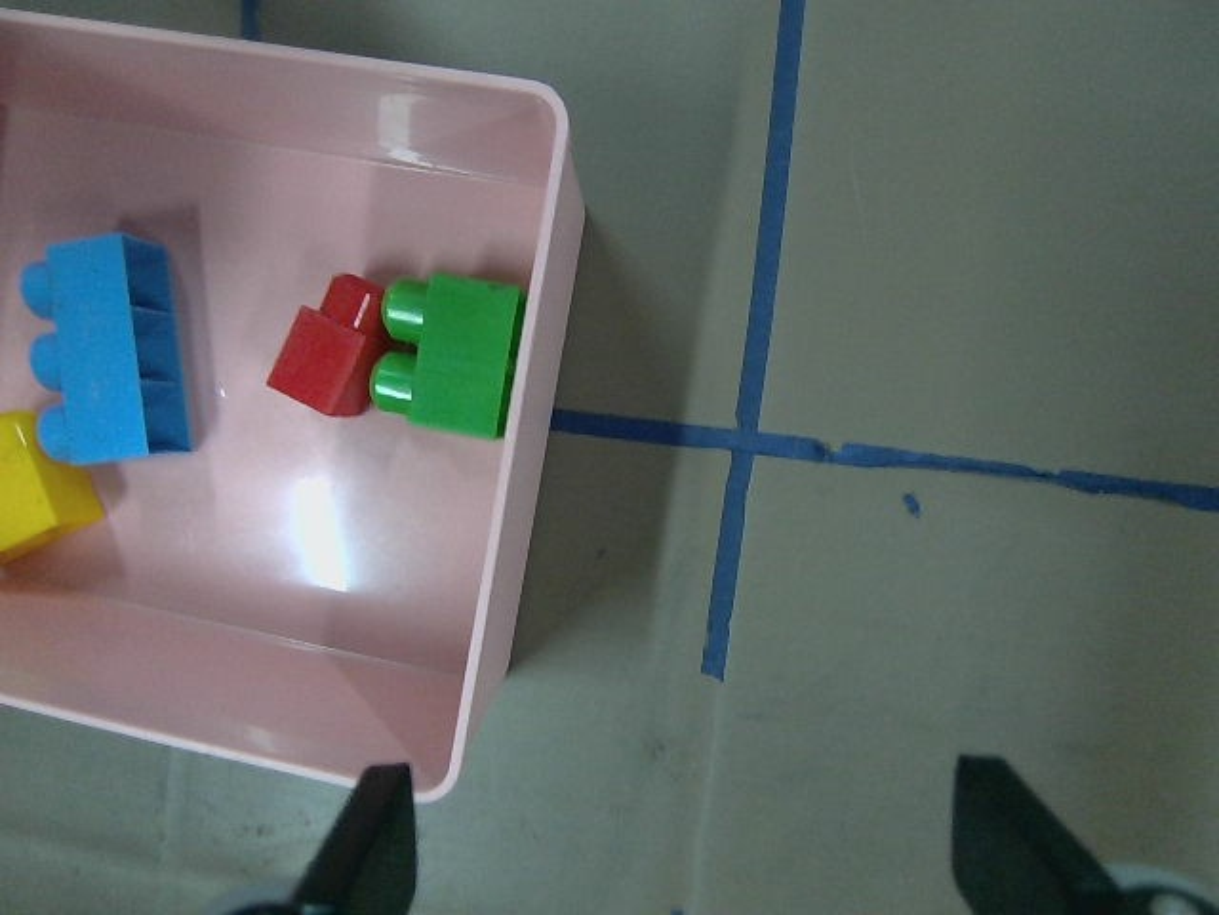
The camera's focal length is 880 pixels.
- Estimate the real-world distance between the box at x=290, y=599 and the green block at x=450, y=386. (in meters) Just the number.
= 0.134
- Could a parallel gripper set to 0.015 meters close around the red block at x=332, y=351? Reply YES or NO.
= NO
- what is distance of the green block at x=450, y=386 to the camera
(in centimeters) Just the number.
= 35.8
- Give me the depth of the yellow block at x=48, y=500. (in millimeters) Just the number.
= 384
